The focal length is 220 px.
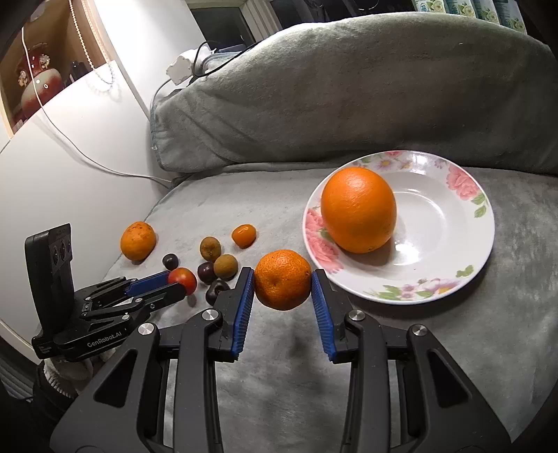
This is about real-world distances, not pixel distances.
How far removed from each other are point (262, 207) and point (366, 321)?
227mm

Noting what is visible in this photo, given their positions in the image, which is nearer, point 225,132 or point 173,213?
point 225,132

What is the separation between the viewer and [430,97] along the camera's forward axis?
160 millimetres

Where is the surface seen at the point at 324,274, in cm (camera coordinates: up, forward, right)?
(-2.9, 11.3, 2.4)

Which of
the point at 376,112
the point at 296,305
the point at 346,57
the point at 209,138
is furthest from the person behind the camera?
the point at 209,138

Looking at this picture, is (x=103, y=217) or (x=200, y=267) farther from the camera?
(x=103, y=217)

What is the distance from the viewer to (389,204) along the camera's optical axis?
0.144 metres

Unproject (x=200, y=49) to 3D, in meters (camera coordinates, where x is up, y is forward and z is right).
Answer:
(0.318, 0.284, -0.149)

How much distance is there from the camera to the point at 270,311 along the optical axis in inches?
6.87

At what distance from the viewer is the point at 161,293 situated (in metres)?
0.166

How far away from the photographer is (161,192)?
1.545 ft

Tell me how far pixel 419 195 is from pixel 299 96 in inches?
7.05

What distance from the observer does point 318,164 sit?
1.010 feet

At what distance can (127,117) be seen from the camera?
1.185ft

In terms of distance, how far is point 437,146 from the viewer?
0.200 meters

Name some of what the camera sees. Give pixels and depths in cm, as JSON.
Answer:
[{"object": "floral plate", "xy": [453, 223], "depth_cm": 14.6}, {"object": "large orange", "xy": [359, 209], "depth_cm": 14.3}, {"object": "mandarin", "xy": [283, 278], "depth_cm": 11.4}]

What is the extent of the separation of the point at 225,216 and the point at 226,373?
21.4 cm

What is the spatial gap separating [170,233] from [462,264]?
1.297 ft
